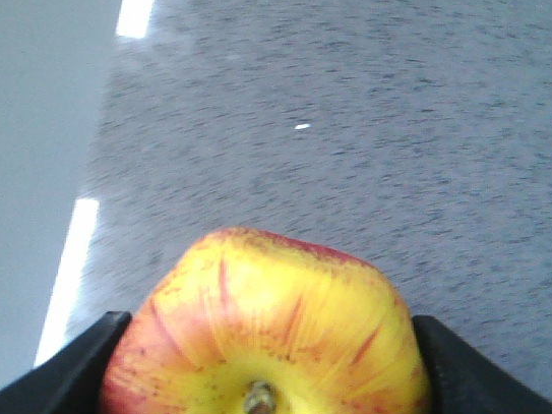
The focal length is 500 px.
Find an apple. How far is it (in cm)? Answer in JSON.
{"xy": [267, 365], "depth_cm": 8.7}
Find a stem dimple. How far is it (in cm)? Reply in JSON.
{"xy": [260, 399], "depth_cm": 8.8}
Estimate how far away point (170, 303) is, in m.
0.090
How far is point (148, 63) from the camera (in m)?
0.333
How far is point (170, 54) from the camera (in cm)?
33.6
